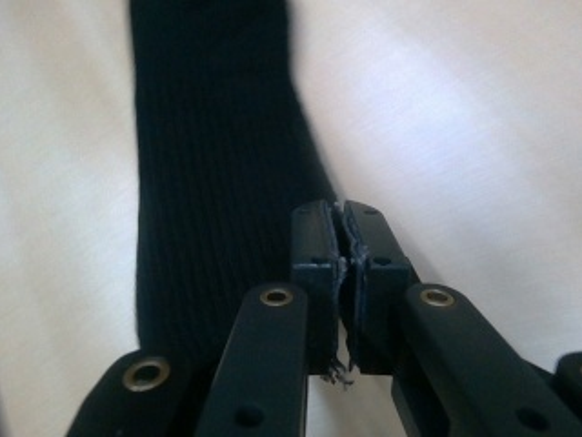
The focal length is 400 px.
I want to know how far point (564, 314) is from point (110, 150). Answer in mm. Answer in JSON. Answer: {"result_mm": 157}
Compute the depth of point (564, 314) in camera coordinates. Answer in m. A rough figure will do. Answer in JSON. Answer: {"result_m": 0.11}
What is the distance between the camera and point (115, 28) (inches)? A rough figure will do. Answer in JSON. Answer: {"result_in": 7}
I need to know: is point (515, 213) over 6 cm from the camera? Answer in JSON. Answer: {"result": true}
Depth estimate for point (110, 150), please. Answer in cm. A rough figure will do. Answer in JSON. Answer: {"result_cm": 15}
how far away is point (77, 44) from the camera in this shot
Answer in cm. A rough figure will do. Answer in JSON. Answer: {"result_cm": 17}
